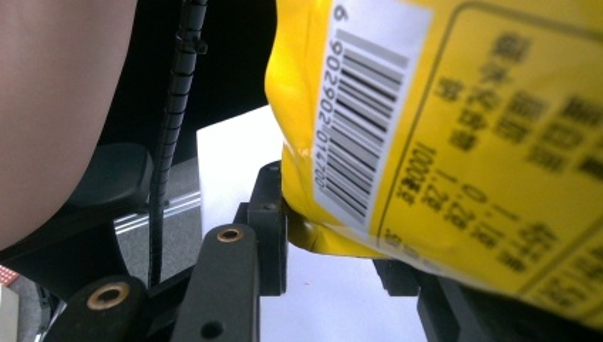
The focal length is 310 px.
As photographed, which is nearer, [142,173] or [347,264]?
[347,264]

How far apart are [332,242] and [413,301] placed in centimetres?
13.7

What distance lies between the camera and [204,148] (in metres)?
0.36

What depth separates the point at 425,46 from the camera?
0.05 m

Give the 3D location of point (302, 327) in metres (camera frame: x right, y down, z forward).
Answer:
(0.001, 0.100, 0.198)

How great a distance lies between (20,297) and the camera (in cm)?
105.8

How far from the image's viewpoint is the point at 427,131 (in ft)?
0.16

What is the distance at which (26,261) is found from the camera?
249 millimetres

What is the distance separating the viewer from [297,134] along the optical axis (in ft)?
0.23

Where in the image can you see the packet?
(455, 143)

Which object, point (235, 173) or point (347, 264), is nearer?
point (347, 264)

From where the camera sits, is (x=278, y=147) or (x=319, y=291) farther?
(x=278, y=147)

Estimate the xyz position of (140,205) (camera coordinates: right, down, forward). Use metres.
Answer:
(-0.127, 0.028, 0.242)

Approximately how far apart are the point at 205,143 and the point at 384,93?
0.34m

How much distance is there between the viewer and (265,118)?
1.207 ft

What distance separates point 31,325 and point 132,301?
1312mm

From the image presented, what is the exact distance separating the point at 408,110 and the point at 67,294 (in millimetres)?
373

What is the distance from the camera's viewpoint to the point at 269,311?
209 mm
